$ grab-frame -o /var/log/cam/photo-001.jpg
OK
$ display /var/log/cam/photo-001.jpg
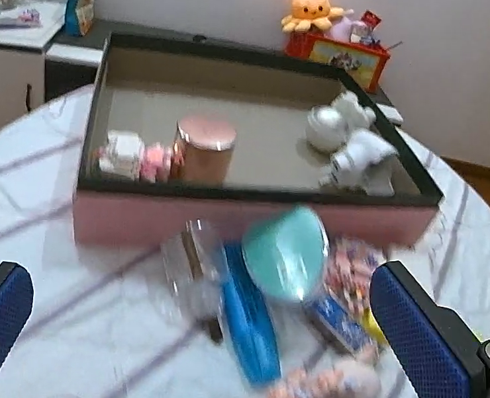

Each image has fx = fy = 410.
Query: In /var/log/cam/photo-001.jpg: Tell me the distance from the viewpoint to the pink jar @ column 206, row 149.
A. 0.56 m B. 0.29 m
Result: B.
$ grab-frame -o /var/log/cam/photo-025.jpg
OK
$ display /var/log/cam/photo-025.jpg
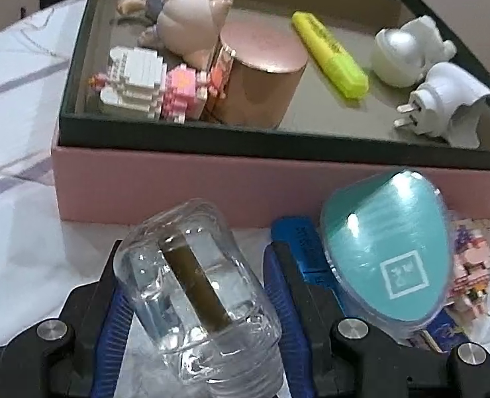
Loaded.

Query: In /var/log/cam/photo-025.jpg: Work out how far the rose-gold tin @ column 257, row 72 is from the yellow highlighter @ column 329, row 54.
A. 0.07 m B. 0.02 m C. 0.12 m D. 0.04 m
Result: C.
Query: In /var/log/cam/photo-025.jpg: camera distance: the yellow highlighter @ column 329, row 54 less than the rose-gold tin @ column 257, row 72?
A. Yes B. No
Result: B.
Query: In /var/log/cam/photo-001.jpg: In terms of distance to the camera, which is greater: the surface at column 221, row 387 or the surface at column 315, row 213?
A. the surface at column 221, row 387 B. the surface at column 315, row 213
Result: B.
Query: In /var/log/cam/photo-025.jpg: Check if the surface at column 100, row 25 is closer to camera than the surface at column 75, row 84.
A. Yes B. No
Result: B.
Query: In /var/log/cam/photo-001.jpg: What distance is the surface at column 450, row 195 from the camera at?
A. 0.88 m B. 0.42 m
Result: B.
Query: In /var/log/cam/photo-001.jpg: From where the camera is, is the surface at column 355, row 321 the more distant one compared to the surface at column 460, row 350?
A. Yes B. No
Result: A.
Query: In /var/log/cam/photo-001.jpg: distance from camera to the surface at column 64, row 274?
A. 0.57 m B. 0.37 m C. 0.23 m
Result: C.
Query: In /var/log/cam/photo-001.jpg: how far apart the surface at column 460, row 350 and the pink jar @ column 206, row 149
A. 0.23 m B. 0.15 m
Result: A.
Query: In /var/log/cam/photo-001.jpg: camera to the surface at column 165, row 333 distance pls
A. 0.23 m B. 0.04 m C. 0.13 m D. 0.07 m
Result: A.
